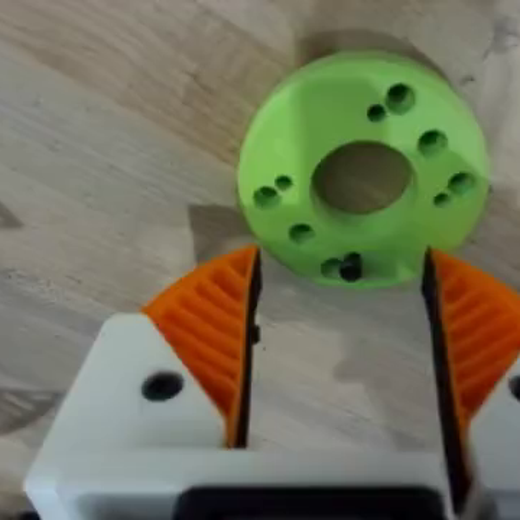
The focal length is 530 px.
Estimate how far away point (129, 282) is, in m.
0.229
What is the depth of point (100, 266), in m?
0.225
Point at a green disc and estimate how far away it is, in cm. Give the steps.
Position in the image: (363, 96)
Edge pixels: (239, 169), (488, 169)
Size in pixels = 488 − 239 = 249 px
Real size ≈ 8.7 cm
Depth = focal length × real size / size in pixels = 530 × 8.7 / 249 = 18.5 cm
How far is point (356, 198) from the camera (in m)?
0.208
